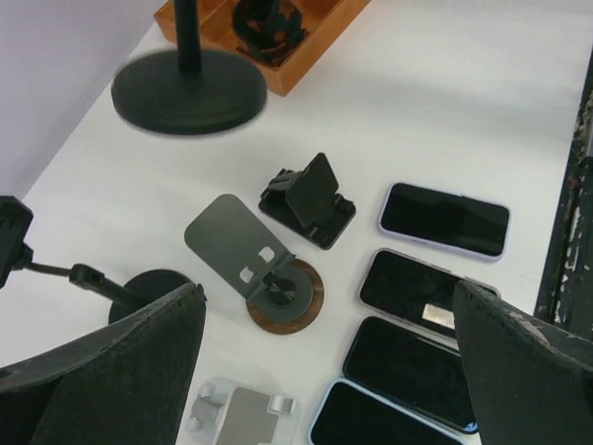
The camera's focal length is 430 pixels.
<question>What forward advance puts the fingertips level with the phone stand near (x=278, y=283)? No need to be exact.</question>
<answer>That'd be 20cm.</answer>
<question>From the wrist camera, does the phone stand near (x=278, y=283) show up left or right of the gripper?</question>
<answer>Left, I think.</answer>
